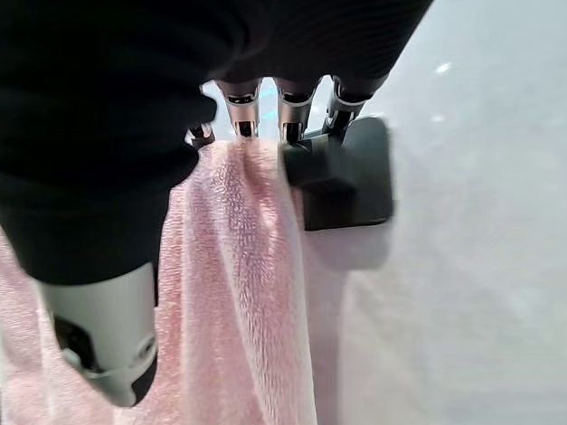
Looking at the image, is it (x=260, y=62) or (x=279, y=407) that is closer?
(x=260, y=62)

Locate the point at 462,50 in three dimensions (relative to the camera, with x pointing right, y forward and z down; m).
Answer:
(0.122, 0.208, -0.111)

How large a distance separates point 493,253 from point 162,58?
0.21 m

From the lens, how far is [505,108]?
0.19 metres

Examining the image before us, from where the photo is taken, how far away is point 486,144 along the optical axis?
19.5cm

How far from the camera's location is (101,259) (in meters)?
0.06

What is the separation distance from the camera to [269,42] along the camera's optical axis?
0.244 ft

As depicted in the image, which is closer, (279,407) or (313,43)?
(313,43)

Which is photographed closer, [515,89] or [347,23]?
[347,23]

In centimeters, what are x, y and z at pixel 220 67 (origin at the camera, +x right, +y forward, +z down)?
(-1.5, 6.6, -3.3)

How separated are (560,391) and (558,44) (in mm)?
206

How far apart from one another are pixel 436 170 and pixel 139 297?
0.644ft

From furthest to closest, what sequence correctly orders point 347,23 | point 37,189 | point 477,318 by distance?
point 477,318 > point 347,23 > point 37,189

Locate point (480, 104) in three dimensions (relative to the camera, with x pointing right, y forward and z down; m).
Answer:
(0.129, 0.199, -0.071)

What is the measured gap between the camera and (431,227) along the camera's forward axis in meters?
0.19

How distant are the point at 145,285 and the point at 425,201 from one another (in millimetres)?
181

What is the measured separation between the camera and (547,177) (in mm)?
178

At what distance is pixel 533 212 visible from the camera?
0.18 meters

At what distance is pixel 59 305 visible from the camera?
59mm

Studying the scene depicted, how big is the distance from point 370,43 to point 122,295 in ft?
0.29

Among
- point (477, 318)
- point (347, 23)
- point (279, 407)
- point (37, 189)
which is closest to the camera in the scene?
point (37, 189)

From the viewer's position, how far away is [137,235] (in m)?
0.06
